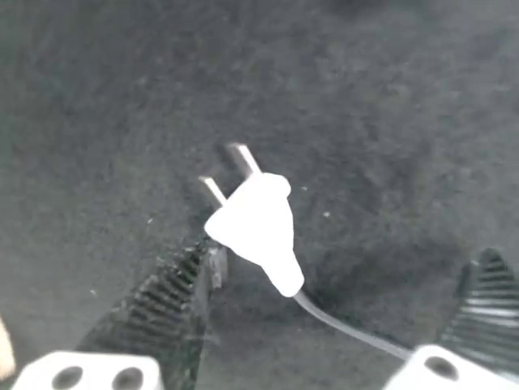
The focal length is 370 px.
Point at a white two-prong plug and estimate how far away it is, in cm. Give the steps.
Position in the image: (255, 224)
Endpoints: (234, 252), (289, 184)
Size in pixels = sqrt((289 - 234)^2 + (252 - 184)^2) = 87 px
Physical size ≈ 2.6 cm
Depth = focal length * physical size / size in pixels = 370 * 2.6 / 87 = 11.1 cm
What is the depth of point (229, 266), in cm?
12.0
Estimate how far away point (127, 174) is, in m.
0.105
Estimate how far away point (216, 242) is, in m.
0.114
